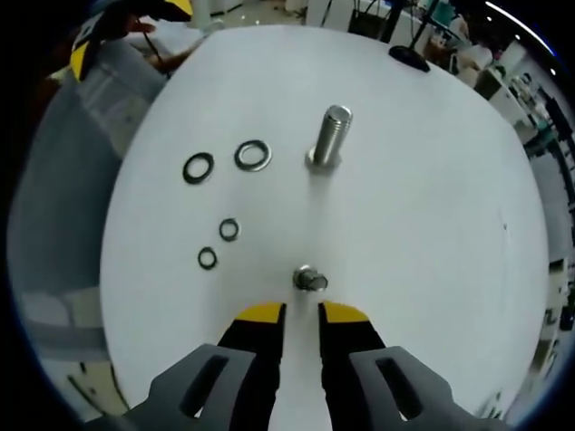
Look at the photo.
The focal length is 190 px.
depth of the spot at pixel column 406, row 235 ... 15.7 cm
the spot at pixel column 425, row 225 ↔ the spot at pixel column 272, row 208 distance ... 15.4 cm
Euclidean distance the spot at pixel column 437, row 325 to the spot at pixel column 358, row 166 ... 19.1 cm
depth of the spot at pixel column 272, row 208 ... 16.1 cm
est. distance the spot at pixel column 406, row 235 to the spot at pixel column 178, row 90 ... 35.4 cm
